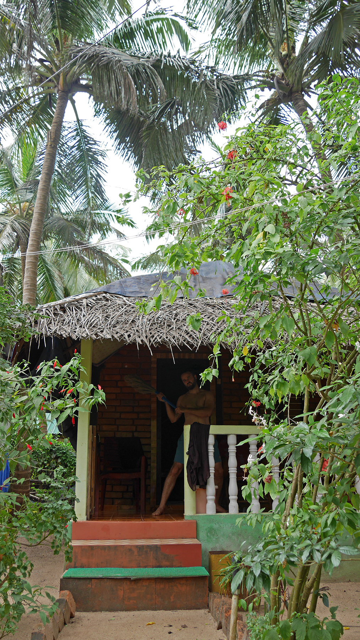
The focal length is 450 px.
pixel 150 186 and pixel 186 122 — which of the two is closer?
pixel 150 186

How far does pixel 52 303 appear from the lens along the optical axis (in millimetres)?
4926

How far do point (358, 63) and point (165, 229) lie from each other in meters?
6.02

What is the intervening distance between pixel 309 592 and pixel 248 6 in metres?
7.31

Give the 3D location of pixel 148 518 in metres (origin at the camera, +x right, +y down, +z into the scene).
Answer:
(-0.36, 2.25, 5.13)

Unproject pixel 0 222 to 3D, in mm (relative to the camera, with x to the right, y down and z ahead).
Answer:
(-5068, -2750, 12773)

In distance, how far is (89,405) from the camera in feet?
7.70

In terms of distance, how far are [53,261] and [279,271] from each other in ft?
45.1

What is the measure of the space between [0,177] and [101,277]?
13.8ft

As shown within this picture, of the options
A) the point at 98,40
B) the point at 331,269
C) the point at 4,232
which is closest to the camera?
the point at 331,269

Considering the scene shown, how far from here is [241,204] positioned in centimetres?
296

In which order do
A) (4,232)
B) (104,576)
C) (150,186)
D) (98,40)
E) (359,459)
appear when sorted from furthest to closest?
(4,232) > (98,40) > (104,576) > (150,186) > (359,459)

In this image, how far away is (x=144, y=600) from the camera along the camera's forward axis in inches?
152

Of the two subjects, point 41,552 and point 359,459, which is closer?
point 359,459

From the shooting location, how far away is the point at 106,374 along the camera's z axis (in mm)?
7391

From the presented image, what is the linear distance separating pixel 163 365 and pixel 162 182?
4.66 metres

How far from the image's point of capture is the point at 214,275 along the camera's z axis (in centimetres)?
624

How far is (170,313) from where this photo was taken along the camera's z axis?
477 centimetres

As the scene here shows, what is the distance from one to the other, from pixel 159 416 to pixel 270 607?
4920 mm

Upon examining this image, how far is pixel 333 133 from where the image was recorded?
264 centimetres

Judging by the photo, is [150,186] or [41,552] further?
[41,552]

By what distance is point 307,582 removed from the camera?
235 cm

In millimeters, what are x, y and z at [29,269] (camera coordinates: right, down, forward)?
(-2651, -887, 7961)
